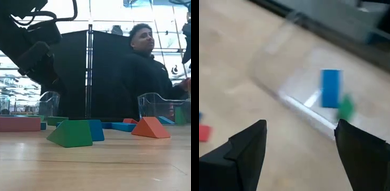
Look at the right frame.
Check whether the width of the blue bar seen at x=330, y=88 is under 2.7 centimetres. no
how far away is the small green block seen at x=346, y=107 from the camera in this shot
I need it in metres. ~0.298 metres
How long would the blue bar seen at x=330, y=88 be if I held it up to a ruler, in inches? ~2.7 inches
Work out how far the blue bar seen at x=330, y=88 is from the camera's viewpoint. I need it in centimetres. ~30.1 centimetres
